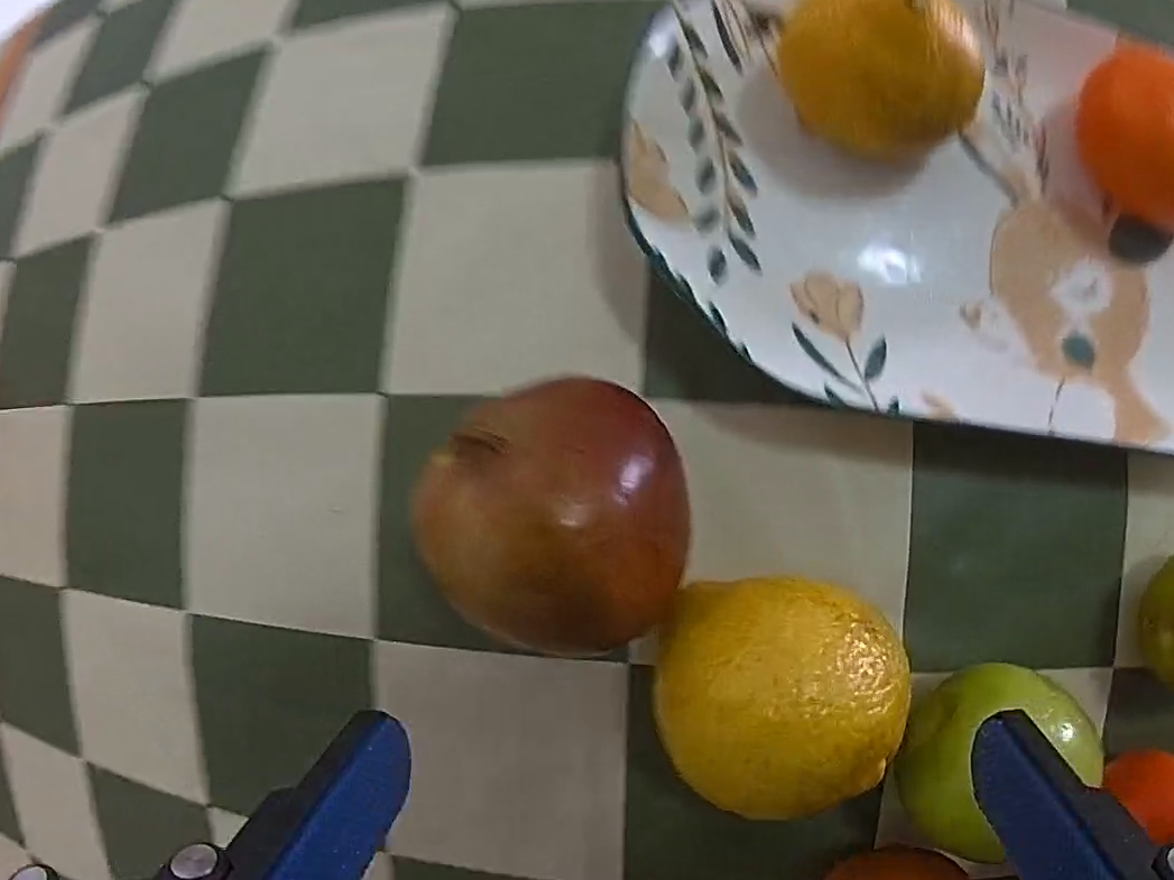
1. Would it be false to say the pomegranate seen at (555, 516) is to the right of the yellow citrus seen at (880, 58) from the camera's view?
Yes.
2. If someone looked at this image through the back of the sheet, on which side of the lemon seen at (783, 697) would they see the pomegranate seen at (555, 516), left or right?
Right.
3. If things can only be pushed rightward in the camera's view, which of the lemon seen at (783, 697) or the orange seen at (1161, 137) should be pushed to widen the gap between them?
The orange.
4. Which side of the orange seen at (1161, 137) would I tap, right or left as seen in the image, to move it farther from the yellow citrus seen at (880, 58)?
Left.
